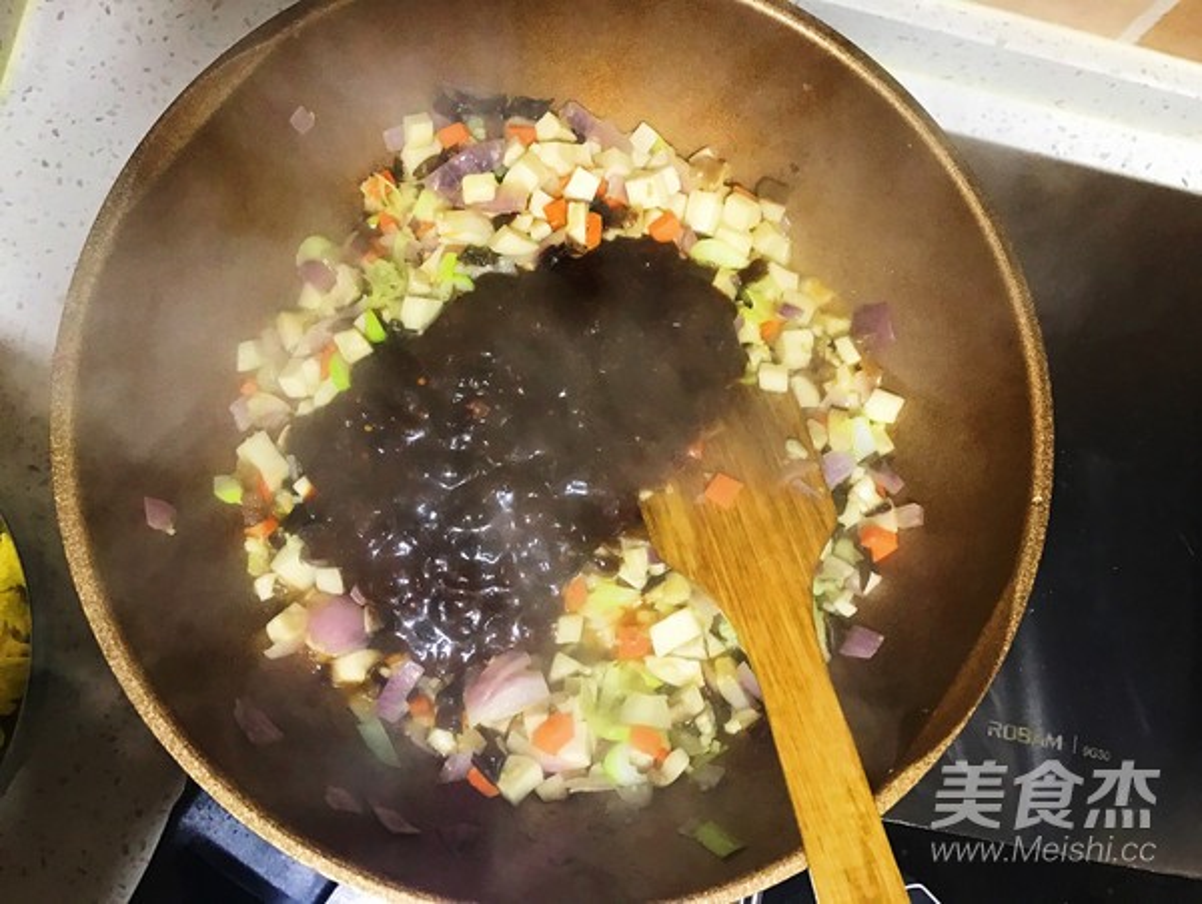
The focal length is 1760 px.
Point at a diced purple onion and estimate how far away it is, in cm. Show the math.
Pixel: (503, 690)
Edges: (465, 708), (539, 672)
Size in pixels = sqrt((539 - 465)^2 + (708 - 672)^2) = 82 px
Real size: about 2.5 cm
Distance from the camera = focal length * real size / size in pixels = 1760 * 2.5 / 82 = 53.7 cm
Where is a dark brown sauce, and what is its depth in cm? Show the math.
Pixel: (513, 443)
Edges: (357, 584), (702, 271)
Size in pixels = sqrt((702 - 357)^2 + (584 - 271)^2) = 466 px
Real size: about 14.0 cm
Distance from the camera = focal length * real size / size in pixels = 1760 * 14.0 / 466 = 52.9 cm
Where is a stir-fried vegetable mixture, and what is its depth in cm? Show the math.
Pixel: (624, 606)
Edges: (527, 101), (587, 786)
Size in pixels = sqrt((587 - 527)^2 + (786 - 101)^2) = 688 px
Real size: about 21.9 cm
Distance from the camera = focal length * real size / size in pixels = 1760 * 21.9 / 688 = 56.0 cm
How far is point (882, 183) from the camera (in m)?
0.553
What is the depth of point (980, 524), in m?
0.543
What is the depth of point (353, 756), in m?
0.537
